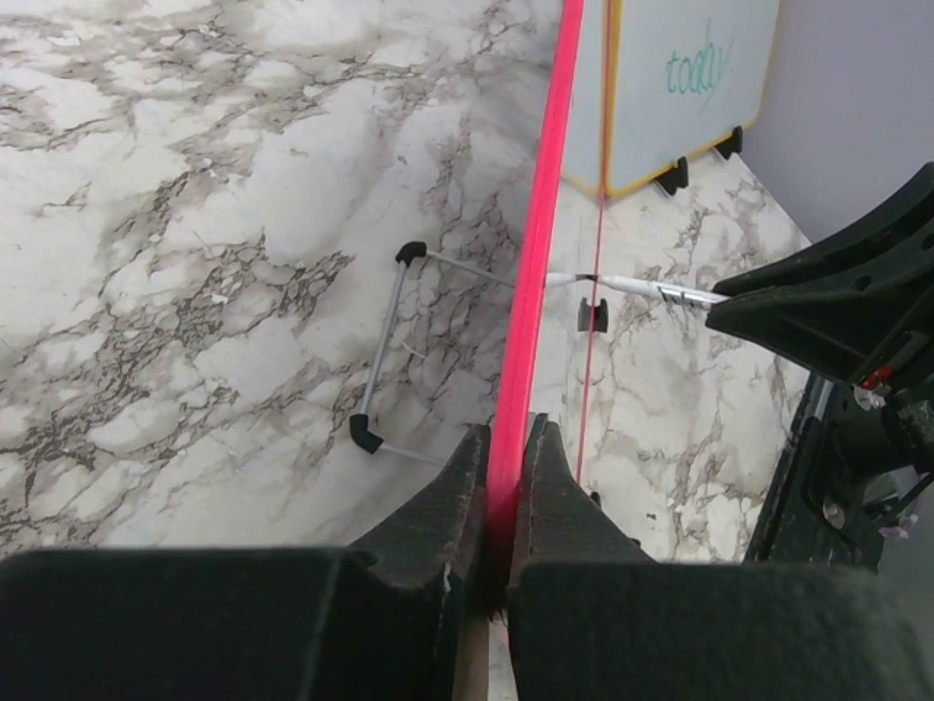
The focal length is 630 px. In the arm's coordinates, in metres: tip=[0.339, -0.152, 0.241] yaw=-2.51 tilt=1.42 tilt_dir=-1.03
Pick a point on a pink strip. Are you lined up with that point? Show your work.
Pink strip: at (536, 249)
Where the gripper would land, going straight down: (289, 587)
Offset right in the image ≈ -0.012 m (measured parallel to the ground, though from here the point appears right of the landing spot)
Offset up in the image ≈ 0.029 m
Image right, in the arm's axes = (cos(yaw), sin(yaw)) = (cos(-2.51), sin(-2.51)) = (-0.807, -0.590)
Image up, in the arm's axes = (-sin(yaw), cos(yaw)) = (0.590, -0.807)
Move = offset right * image right + offset up * image up = -0.012 * (-0.807, -0.590) + 0.029 * (0.590, -0.807) = (0.027, -0.016) m
New position = tip + move = (0.339, -0.152) + (0.027, -0.016) = (0.366, -0.168) m
Distance to move = sqrt(0.027^2 + (-0.016)^2) = 0.031 m
Lined up (within 0.02 m)? 0.031 >= 0.02, so no
